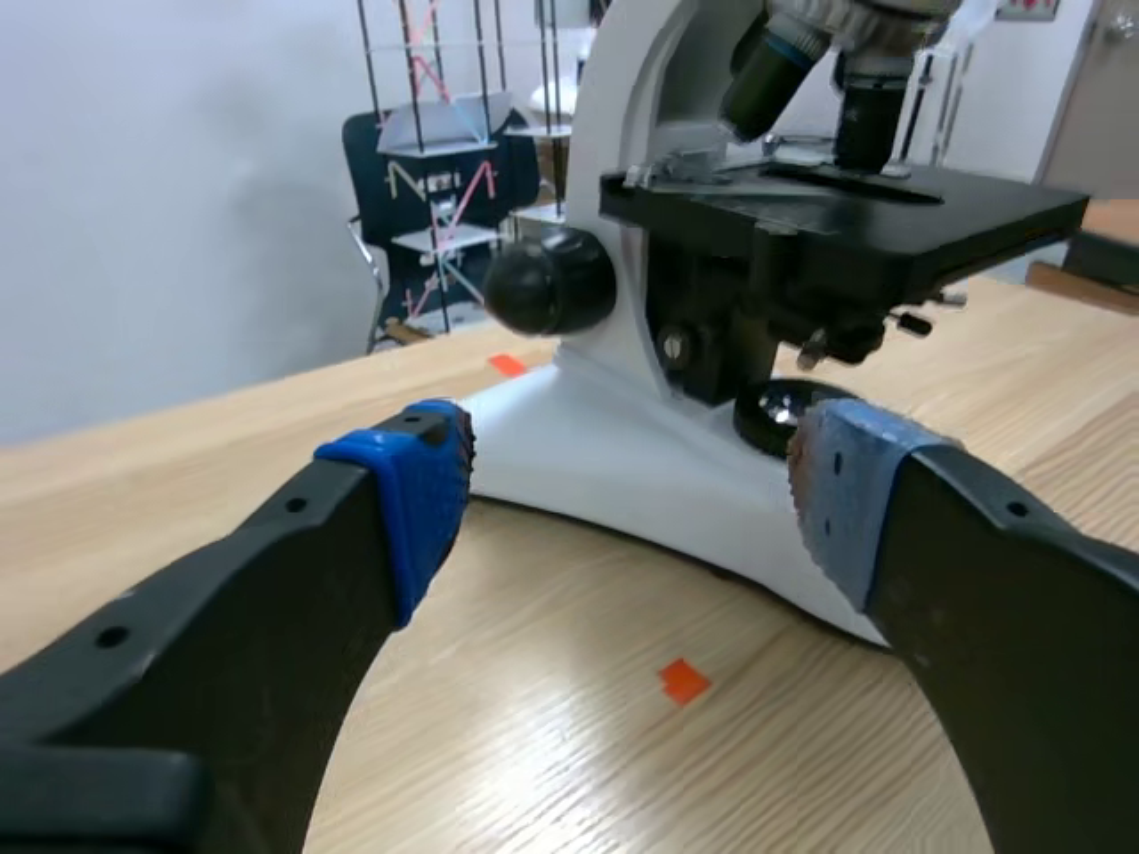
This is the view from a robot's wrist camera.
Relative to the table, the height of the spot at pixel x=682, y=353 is 4.3 in.
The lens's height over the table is 9.6 in.
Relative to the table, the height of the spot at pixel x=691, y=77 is 8.5 in.
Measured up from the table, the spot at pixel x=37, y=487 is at 0.0 in.
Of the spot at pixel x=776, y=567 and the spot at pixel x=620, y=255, the spot at pixel x=776, y=567 is lower.
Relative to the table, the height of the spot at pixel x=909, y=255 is 7.2 in.
